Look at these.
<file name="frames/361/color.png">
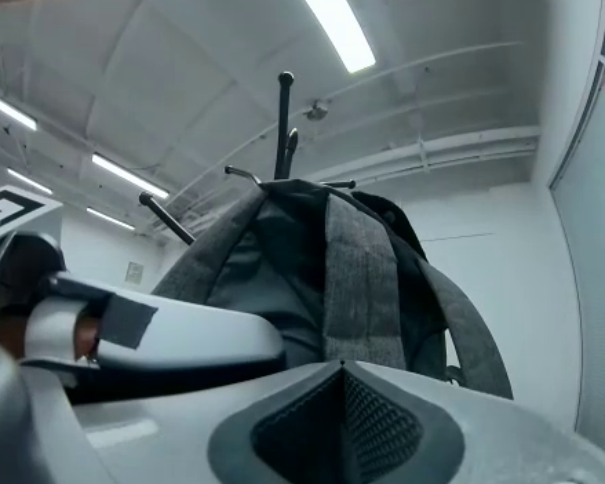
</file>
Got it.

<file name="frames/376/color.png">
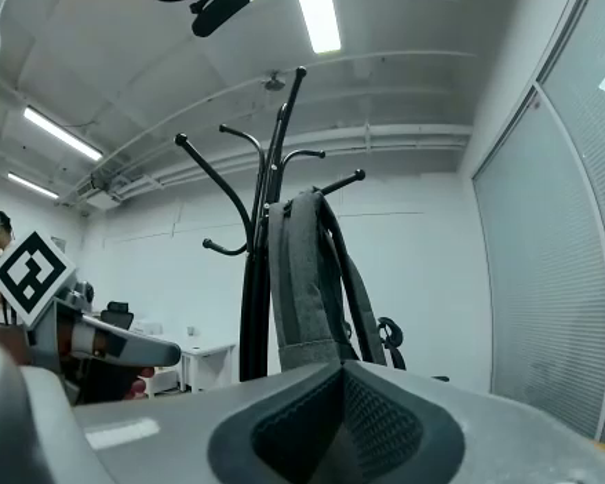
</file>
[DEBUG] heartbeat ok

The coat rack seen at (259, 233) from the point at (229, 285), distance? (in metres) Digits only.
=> 2.04
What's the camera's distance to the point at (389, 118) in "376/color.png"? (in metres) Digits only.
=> 1.98
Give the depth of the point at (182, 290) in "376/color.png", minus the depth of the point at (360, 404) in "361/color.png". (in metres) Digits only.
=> 2.37
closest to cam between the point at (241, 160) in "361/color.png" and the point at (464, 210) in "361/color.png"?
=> point at (464, 210) in "361/color.png"
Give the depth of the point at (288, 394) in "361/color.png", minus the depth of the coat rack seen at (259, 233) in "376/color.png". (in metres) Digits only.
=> -0.32
